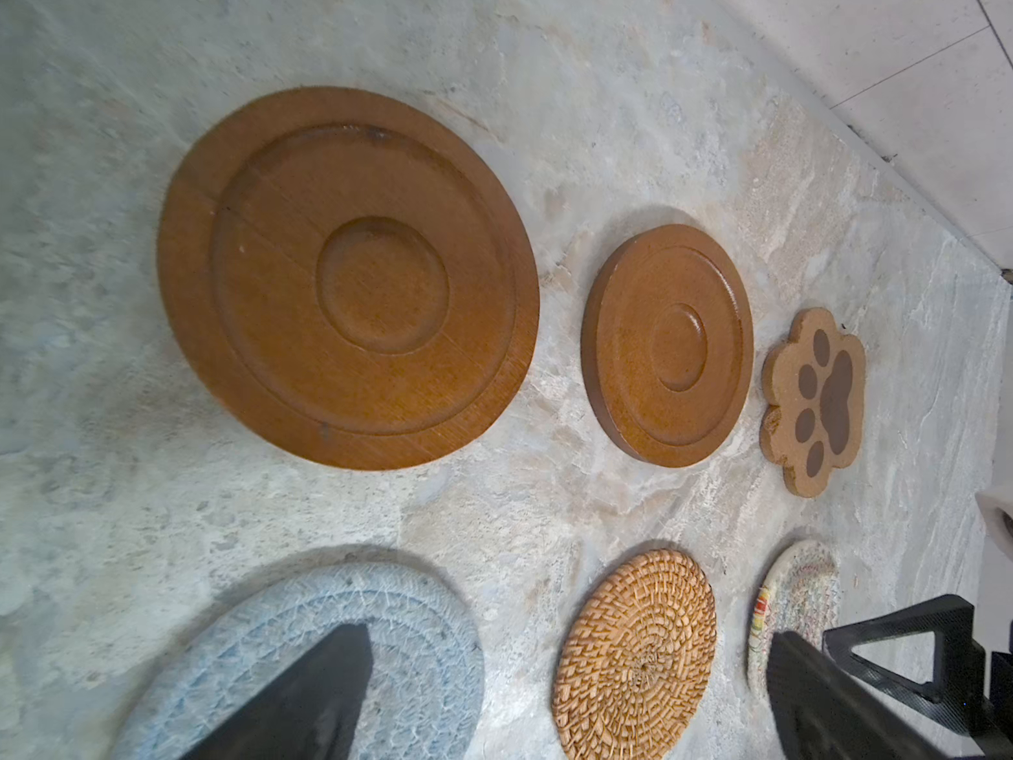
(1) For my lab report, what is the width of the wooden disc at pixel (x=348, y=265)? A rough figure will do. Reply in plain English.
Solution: The wooden disc at pixel (x=348, y=265) has a width of 11 cm.
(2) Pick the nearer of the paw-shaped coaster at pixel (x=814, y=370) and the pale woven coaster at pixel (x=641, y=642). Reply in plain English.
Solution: In the comparison between the paw-shaped coaster at pixel (x=814, y=370) and the pale woven coaster at pixel (x=641, y=642), the closer to the camera is the pale woven coaster.
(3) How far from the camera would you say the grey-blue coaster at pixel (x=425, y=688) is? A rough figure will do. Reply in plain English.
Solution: In this image, the depth of the grey-blue coaster at pixel (x=425, y=688) is roughly 16 cm.
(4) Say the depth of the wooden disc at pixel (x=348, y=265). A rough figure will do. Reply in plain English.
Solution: From where the picture was taken, the wooden disc at pixel (x=348, y=265) is about 14 cm away.
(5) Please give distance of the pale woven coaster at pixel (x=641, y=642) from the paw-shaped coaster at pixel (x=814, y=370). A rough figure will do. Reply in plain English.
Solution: Going straight from the pale woven coaster at pixel (x=641, y=642) to the paw-shaped coaster at pixel (x=814, y=370) covers 19 cm.
